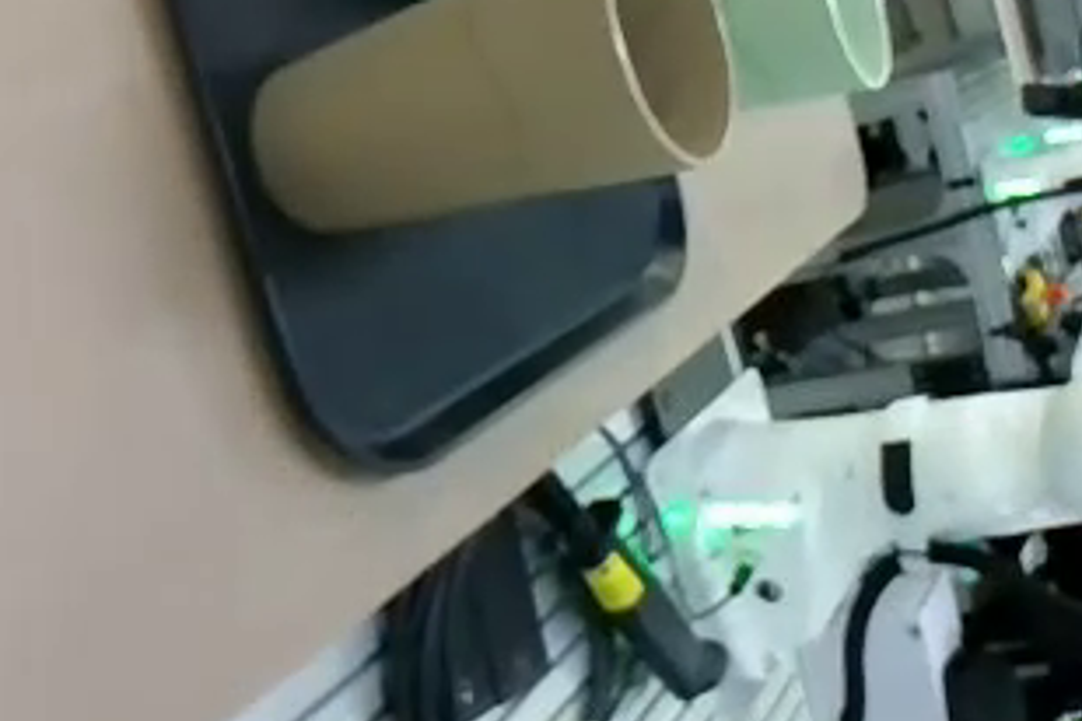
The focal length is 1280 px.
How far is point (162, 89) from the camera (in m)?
0.412
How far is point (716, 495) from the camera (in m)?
0.983
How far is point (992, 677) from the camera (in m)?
2.437
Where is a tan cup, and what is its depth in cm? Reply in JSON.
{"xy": [572, 71], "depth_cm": 37.4}
